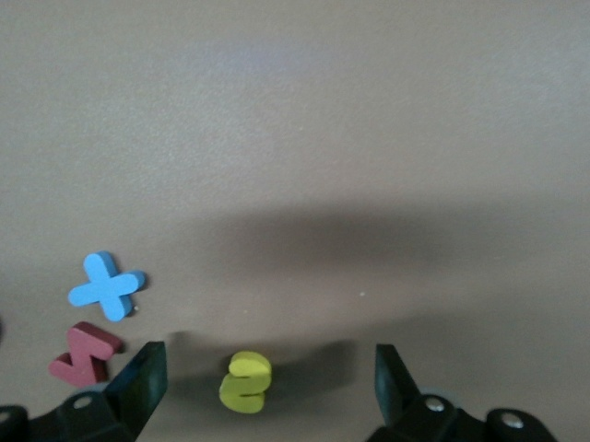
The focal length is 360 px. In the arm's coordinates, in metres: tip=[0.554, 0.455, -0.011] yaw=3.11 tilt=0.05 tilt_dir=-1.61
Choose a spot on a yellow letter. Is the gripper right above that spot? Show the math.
Yellow letter: at (245, 379)
Going straight down, the gripper lands at: (273, 352)
Error right in the picture: about -0.012 m
Error up in the picture: about -0.007 m
Picture right, in the arm's axes = (cos(yaw), sin(yaw)) = (cos(3.11), sin(3.11)) = (-1.000, 0.032)
Picture up, in the arm's axes = (-sin(yaw), cos(yaw)) = (-0.032, -1.000)
Move = error right * picture right + error up * picture up = -0.012 * (-1.000, 0.032) + (-0.007) * (-0.032, -1.000) = (0.012, 0.007) m
Target = tip + move = (0.554, 0.455) + (0.012, 0.007) = (0.566, 0.462) m
Distance to move = sqrt(0.012^2 + 0.007^2) = 0.014 m
Lined up (within 0.02 m)? 0.014 < 0.02, so yes
